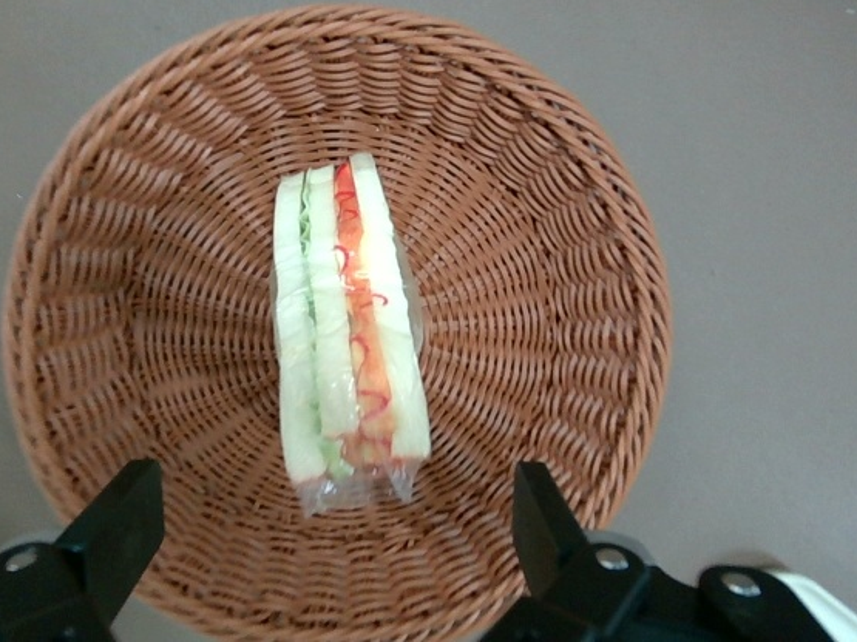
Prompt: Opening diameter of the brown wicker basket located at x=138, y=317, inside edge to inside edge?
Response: 0.268 metres.

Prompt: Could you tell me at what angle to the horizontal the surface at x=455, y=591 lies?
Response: 54°.

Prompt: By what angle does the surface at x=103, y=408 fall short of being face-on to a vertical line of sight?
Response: 57°.

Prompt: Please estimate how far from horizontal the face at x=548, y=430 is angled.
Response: 61°.

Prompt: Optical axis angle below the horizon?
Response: 78°.

